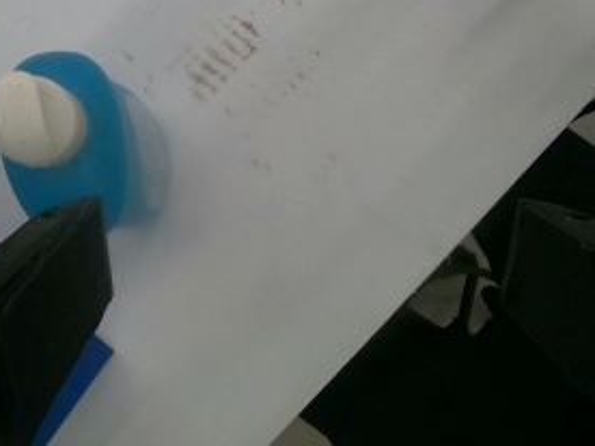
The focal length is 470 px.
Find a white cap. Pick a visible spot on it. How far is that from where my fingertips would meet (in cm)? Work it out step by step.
Where the fingertips would meet: at (298, 219), depth ~ 11.4 cm
White cap: at (35, 119), depth ~ 16.4 cm
Ahead = object depth - fingertip depth = 16.4 - 11.4 = 5.0 cm
Right of the fingertips ~ -8.8 cm
Down from the fingertips ~ -3.2 cm
Straight-line distance = sqrt(ahead**2 + right**2 + down**2) = sqrt(5.0**2 + (-8.8)**2 + (-3.2)**2) = 10.6 cm
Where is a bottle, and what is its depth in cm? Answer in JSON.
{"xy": [76, 138], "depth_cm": 17.6}
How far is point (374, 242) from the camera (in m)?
0.372
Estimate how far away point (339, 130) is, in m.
0.369
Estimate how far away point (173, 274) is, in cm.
36.1
